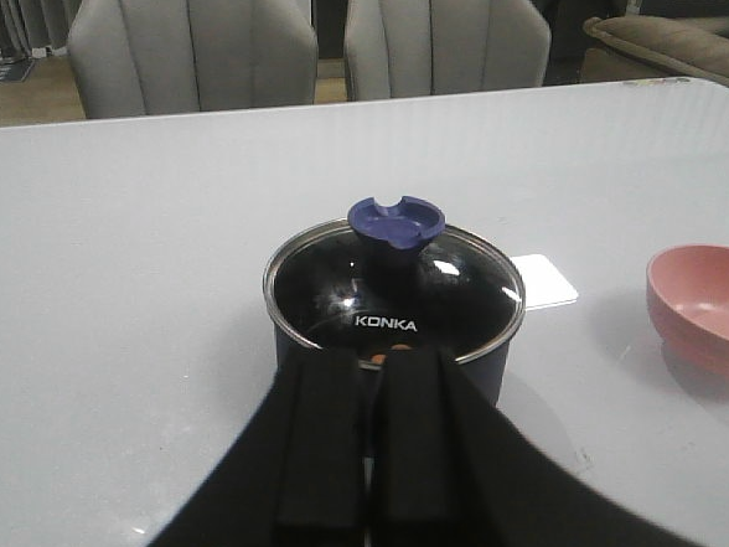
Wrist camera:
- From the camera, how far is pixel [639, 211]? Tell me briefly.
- Looking through the camera, pixel [639, 211] is about 672 millimetres away.
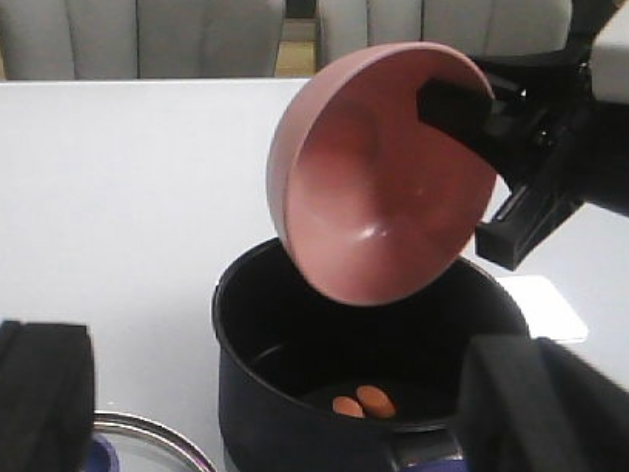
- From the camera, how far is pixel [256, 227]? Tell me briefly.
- Looking through the camera, pixel [256, 227] is about 643 millimetres away.
